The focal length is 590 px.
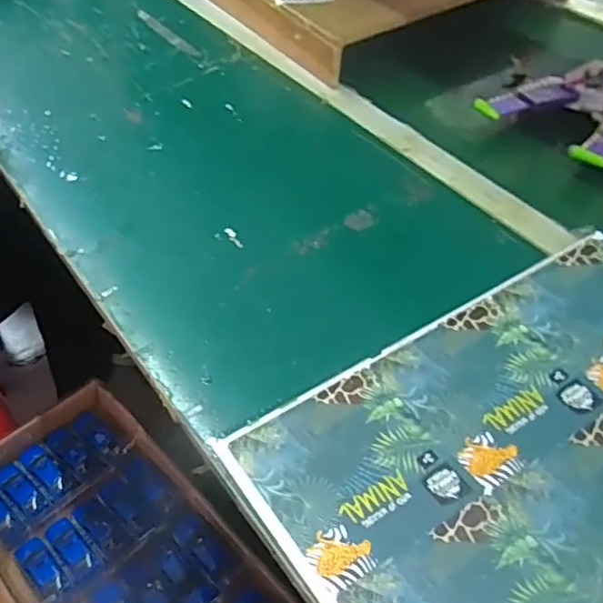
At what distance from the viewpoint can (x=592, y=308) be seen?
23.39 inches

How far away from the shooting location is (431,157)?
2.466ft

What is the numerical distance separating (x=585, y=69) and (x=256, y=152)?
0.432m

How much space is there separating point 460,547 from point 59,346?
3.296 feet

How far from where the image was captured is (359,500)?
43.8cm

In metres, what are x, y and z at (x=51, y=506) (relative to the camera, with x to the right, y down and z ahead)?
(-0.433, 0.353, 0.931)

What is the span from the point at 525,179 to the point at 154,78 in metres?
0.502

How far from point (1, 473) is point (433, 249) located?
32.34 inches

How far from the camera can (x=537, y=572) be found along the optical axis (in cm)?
41.3

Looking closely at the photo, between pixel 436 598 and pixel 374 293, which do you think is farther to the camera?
pixel 374 293

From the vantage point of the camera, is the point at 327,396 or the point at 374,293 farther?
the point at 374,293

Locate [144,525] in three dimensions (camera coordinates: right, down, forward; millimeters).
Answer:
(-255, 363, 889)

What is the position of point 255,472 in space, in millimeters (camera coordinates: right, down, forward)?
(-36, 134, 445)

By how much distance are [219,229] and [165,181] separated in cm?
11.4

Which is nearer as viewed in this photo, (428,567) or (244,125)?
(428,567)

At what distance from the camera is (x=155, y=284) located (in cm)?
58.0

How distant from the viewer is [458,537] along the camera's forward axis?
42.6 centimetres

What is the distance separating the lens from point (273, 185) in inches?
27.42

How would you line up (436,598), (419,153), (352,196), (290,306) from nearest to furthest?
(436,598), (290,306), (352,196), (419,153)

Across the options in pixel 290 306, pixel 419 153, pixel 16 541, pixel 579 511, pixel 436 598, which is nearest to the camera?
pixel 436 598

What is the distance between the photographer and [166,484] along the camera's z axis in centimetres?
91.9

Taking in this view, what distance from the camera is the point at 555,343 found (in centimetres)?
56.0

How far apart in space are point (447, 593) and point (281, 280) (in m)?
0.318
